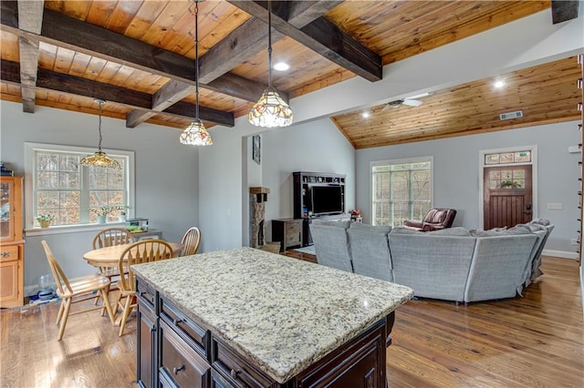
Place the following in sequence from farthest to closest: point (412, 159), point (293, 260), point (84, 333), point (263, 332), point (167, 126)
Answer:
point (412, 159) → point (167, 126) → point (84, 333) → point (293, 260) → point (263, 332)

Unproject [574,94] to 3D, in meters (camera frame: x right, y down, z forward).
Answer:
(5.15, -1.82, 5.03)

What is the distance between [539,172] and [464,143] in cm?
165

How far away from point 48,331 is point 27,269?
1.80 metres

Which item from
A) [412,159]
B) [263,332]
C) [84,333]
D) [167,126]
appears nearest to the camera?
[263,332]

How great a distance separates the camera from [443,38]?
2549 millimetres

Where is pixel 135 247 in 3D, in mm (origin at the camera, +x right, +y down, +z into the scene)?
(-1657, 565, 2922)

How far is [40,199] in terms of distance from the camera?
4289 millimetres

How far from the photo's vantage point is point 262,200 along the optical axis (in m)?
5.80

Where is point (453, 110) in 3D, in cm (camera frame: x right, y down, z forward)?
(366, -189, 625)

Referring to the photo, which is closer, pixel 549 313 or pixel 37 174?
pixel 549 313

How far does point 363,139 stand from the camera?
8.62 m

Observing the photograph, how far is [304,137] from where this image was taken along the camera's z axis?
745 centimetres

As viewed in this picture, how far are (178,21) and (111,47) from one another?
65cm

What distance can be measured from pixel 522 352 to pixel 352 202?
6.73m

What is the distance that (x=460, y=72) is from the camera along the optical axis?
100.0 inches

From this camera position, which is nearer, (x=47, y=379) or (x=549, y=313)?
(x=47, y=379)

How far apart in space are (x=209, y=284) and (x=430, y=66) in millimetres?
2776

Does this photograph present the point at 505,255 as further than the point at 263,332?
Yes

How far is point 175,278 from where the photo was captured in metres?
1.68

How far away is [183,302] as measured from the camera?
1308 mm

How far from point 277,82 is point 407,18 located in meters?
1.74

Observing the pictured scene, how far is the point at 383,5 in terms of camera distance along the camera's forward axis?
6.88ft
